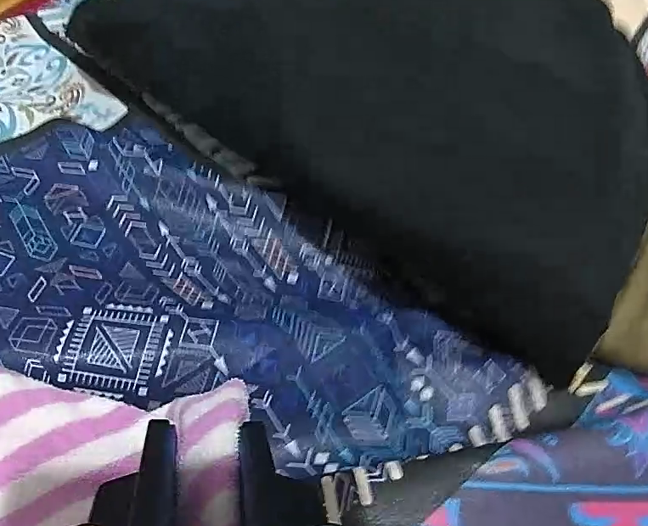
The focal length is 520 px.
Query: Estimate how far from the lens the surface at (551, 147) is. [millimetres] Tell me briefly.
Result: Somewhere near 180 mm.
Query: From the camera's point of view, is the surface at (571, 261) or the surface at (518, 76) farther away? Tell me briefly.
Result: Probably the surface at (518, 76).
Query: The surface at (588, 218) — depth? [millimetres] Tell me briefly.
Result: About 169 mm from the camera.
